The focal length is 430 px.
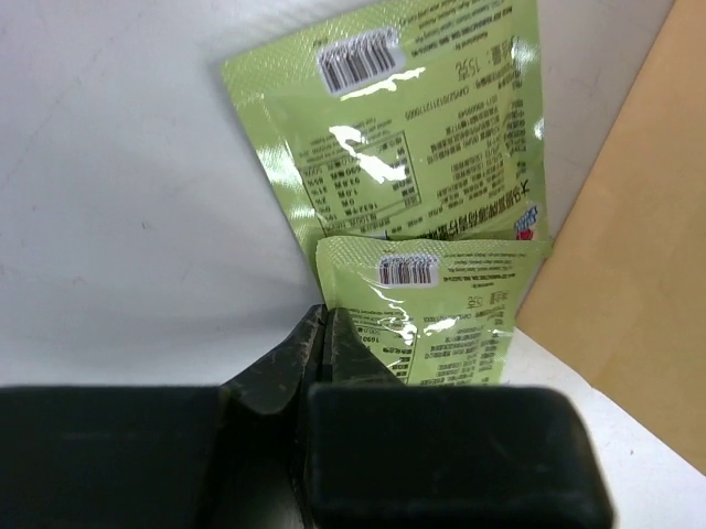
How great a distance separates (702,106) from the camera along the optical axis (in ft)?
0.44

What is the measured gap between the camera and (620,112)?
0.514 feet

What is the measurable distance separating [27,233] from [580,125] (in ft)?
0.59

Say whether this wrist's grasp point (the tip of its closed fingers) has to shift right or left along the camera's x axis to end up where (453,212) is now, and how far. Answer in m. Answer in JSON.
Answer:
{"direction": "right", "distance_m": 0.042}

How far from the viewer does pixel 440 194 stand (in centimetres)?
14.1

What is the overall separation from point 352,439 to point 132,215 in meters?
0.11

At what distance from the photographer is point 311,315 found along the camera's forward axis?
0.434 ft

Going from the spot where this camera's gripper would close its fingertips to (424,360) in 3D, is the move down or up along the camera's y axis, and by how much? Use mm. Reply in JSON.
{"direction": "down", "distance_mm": 20}

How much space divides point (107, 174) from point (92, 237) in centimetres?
1.9

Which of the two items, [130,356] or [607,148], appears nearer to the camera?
[130,356]

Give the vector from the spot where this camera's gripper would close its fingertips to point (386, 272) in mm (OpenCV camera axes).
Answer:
(20, -15, -3)

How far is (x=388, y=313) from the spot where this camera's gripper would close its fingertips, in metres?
0.02

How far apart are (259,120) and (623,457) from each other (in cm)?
27.6

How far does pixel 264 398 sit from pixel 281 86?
8.5 centimetres

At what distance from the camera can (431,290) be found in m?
0.15

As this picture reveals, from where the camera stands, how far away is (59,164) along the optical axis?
11.3 cm

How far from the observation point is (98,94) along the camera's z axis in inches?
4.31

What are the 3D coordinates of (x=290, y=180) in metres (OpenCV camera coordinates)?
(-0.016, -0.026, 0.129)

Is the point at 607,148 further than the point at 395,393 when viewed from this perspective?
Yes

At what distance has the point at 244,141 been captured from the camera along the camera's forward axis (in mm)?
124

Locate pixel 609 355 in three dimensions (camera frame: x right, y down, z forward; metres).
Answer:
(0.094, 0.031, 0.153)

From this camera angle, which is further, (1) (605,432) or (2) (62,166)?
(1) (605,432)

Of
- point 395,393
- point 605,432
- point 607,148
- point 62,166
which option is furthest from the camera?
point 605,432

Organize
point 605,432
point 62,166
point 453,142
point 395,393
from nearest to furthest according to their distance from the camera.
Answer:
point 395,393 < point 62,166 < point 453,142 < point 605,432

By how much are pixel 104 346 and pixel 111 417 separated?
0.393 feet

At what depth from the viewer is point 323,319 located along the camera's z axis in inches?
5.16

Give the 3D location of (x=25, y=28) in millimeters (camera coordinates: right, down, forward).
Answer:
(-75, -56, 101)
